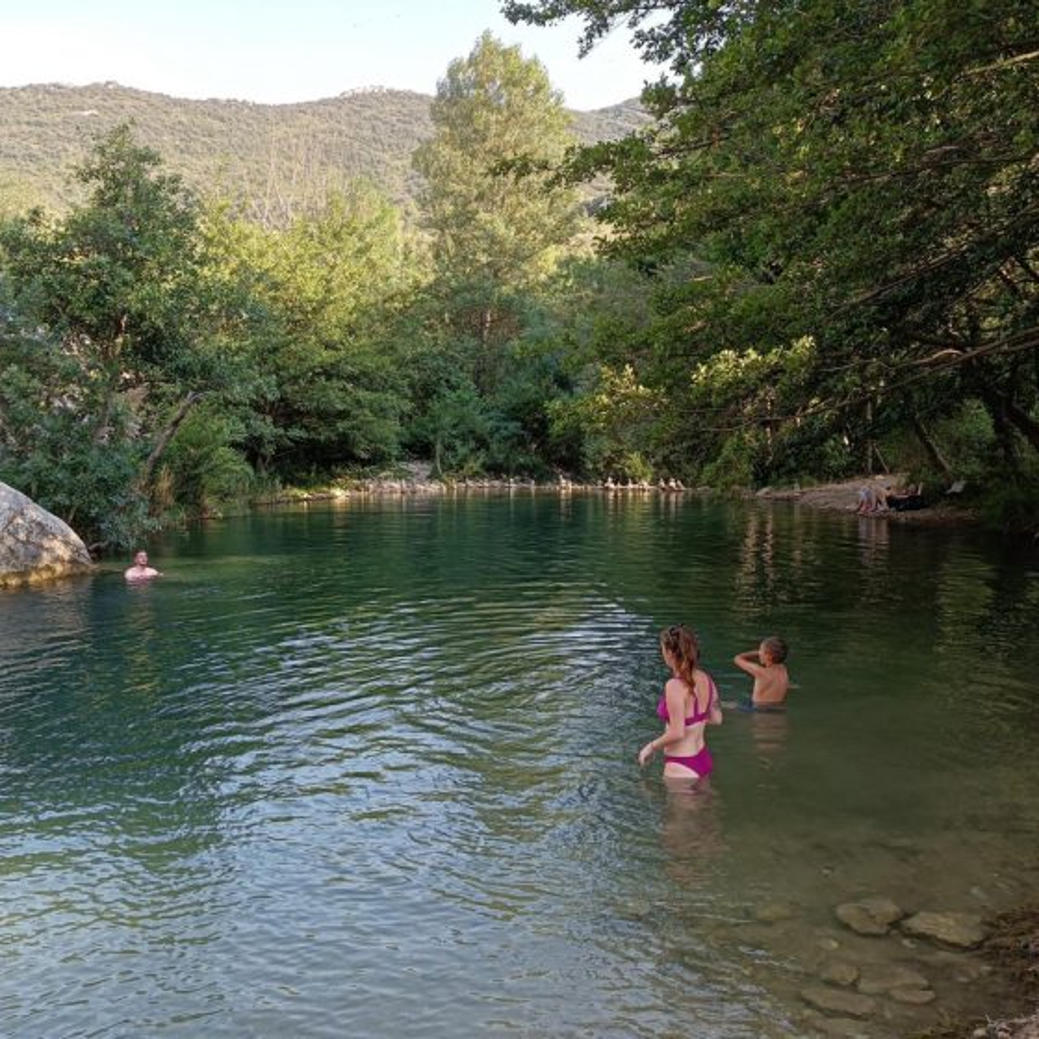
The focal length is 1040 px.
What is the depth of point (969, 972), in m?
5.71
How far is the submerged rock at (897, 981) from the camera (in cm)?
567.6
